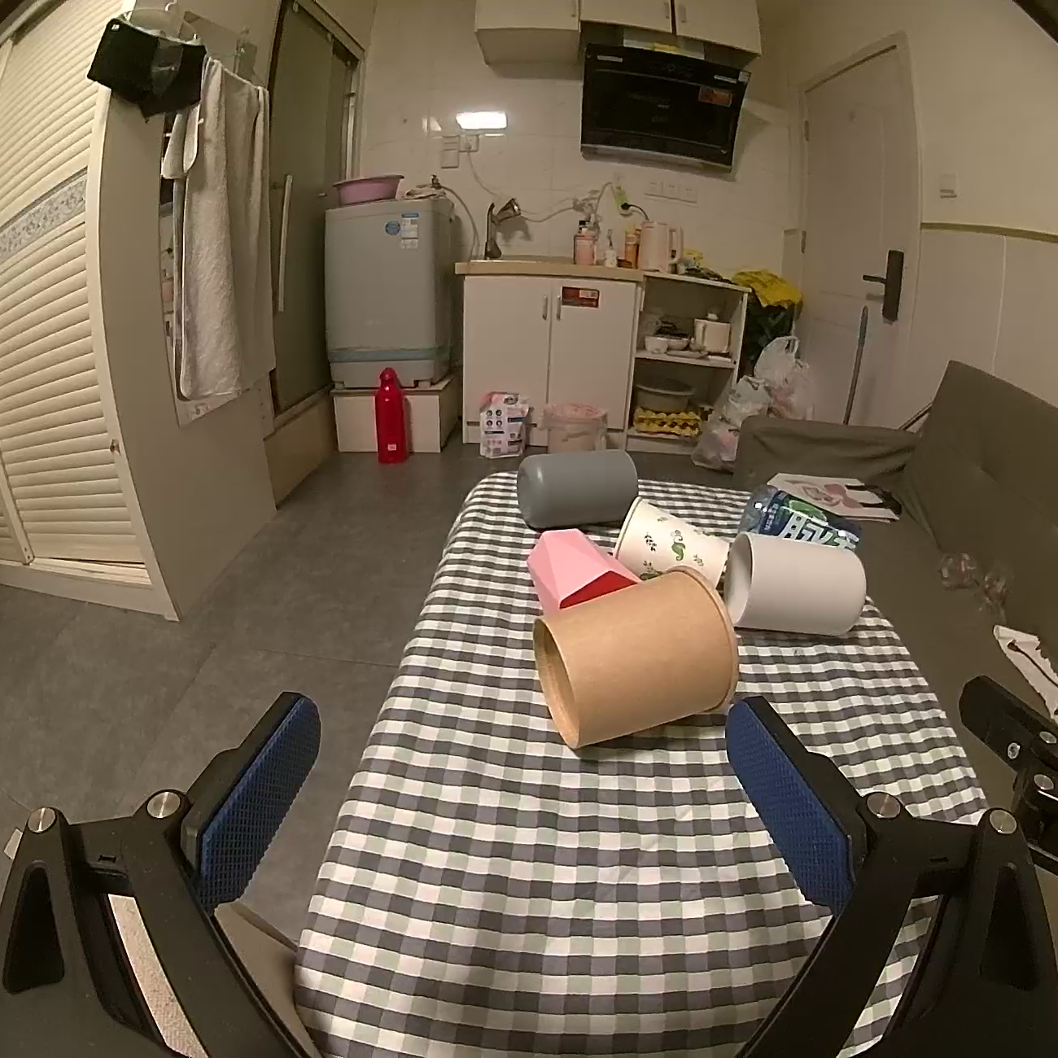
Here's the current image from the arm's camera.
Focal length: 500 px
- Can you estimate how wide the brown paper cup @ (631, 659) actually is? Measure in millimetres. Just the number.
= 72
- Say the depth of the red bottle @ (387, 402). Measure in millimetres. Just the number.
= 1842
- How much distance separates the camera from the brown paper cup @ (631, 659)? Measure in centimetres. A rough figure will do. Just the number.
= 23
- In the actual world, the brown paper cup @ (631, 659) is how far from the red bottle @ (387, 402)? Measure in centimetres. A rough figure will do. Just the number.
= 183
